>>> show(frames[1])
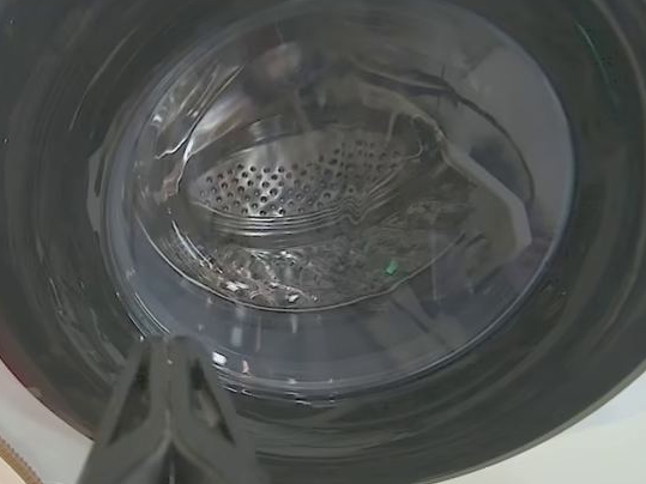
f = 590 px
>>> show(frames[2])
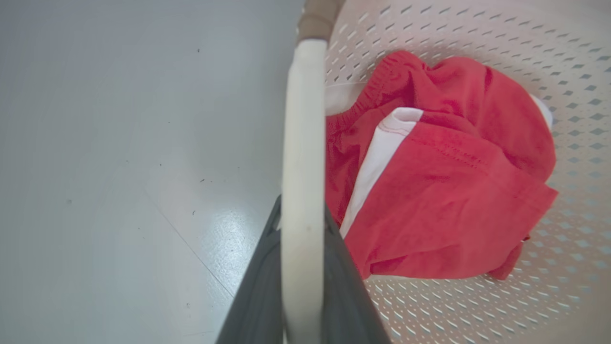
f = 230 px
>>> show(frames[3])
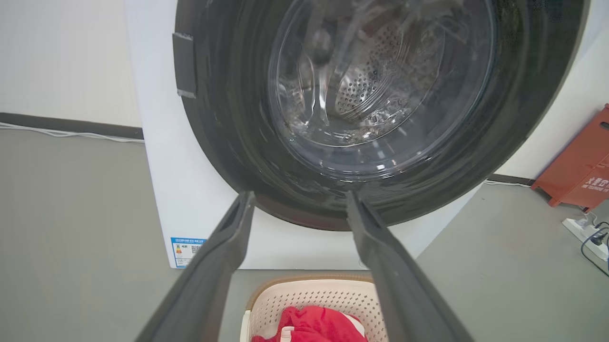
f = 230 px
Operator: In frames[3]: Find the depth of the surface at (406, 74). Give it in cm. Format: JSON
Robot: {"answer_cm": 34.7}
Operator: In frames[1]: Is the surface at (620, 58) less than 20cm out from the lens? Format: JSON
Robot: {"answer": false}
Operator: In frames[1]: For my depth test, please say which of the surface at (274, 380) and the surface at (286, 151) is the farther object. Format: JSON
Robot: {"answer": "surface at (274, 380)"}
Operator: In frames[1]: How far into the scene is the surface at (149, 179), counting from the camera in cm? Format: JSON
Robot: {"answer_cm": 40.2}
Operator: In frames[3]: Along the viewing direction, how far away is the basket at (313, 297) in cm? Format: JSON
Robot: {"answer_cm": 48.0}
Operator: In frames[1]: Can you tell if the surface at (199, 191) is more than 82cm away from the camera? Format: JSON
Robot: {"answer": false}
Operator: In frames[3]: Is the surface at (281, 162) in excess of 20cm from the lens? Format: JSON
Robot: {"answer": true}
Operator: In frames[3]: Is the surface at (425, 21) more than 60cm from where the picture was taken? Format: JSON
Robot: {"answer": false}
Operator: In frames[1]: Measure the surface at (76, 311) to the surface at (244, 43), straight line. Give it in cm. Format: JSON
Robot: {"answer_cm": 21.8}
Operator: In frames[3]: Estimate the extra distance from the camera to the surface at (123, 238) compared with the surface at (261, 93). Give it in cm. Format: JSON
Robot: {"answer_cm": 26.7}
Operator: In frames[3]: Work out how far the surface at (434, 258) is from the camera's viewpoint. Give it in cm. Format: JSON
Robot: {"answer_cm": 77.5}
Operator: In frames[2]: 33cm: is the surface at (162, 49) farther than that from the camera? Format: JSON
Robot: {"answer": false}
